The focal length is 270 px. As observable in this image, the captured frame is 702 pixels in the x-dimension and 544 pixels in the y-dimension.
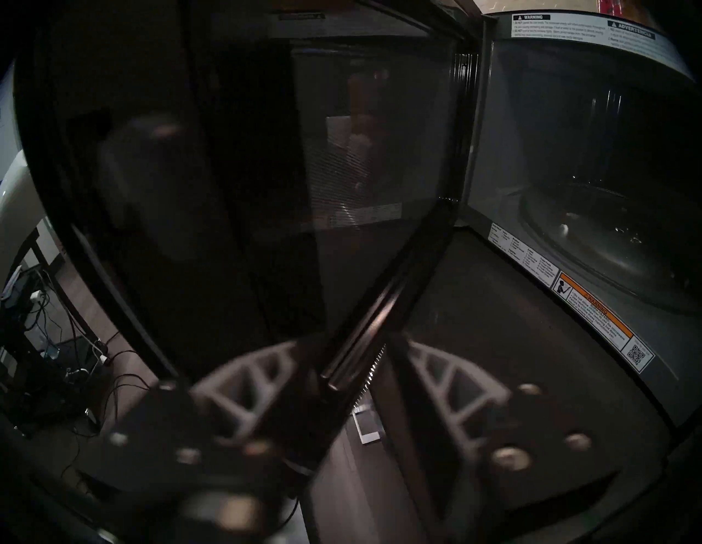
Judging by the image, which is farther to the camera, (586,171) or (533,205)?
(586,171)

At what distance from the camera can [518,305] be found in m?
0.291

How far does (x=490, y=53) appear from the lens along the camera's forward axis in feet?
0.911

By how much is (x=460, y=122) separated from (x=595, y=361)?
0.324 meters

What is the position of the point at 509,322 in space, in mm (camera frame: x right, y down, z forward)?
(175, 61, 272)

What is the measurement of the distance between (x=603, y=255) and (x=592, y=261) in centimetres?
3.0

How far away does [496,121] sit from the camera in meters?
0.338

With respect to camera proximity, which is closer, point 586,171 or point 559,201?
point 559,201

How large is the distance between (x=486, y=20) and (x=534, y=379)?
39.9 cm

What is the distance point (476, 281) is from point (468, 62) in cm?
27.2

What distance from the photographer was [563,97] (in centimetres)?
34.0

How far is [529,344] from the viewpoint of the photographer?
248mm

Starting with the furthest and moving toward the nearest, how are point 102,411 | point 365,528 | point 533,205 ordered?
point 102,411, point 533,205, point 365,528

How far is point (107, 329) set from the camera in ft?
4.629

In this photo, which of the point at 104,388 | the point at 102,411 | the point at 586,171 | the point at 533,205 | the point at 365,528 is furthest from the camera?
the point at 104,388

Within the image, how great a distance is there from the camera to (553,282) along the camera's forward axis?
0.920 feet

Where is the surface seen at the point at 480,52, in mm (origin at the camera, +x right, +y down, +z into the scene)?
(163, -262, 281)

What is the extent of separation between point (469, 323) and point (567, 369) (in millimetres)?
104

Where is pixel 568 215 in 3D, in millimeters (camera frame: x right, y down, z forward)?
(315, -72, 341)

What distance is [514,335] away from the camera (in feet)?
0.850

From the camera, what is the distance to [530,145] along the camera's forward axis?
0.378 m

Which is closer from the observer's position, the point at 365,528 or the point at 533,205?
the point at 365,528

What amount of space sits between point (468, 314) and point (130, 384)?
160.0cm
